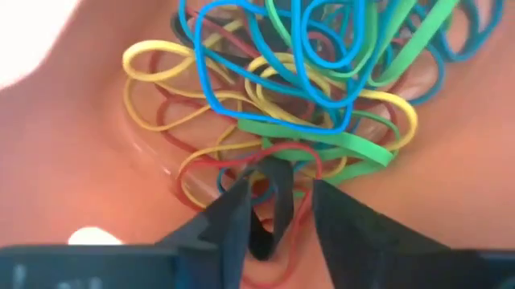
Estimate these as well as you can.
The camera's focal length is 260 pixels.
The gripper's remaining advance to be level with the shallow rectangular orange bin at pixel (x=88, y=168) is 0.6 cm.
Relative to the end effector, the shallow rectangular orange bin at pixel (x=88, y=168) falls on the left.
